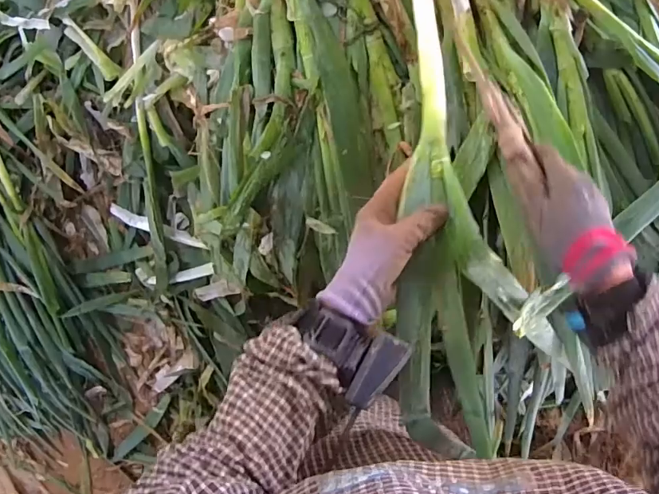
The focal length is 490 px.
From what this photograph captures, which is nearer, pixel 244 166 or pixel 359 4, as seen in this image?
pixel 359 4

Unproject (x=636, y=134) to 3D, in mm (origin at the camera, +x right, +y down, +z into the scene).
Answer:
(430, -152, 580)

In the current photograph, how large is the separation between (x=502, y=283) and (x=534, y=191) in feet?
0.33

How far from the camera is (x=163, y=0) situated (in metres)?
0.89

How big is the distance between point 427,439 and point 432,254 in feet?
0.63

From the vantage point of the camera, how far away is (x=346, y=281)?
419 millimetres

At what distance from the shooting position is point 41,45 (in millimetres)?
939

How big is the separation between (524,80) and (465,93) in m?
0.07

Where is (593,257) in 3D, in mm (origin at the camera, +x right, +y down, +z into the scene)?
(225, 13, 379)

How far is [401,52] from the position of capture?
0.57 m

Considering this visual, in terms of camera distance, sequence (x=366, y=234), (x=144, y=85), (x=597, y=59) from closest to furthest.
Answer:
(x=366, y=234) → (x=597, y=59) → (x=144, y=85)

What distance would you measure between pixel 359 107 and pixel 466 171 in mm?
152

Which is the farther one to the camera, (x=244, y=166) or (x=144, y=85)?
(x=144, y=85)

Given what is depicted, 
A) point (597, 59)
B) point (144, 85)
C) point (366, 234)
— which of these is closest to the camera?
point (366, 234)

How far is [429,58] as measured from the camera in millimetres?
464

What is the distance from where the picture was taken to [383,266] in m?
0.42

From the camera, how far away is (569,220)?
398 mm

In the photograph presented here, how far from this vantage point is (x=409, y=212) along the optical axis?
45.1cm

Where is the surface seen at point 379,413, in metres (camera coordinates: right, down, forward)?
(0.056, 0.202, 0.570)

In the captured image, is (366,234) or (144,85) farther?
(144,85)

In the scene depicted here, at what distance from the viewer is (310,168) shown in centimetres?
61.5

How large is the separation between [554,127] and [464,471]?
0.39 meters

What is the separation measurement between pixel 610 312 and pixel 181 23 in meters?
0.83
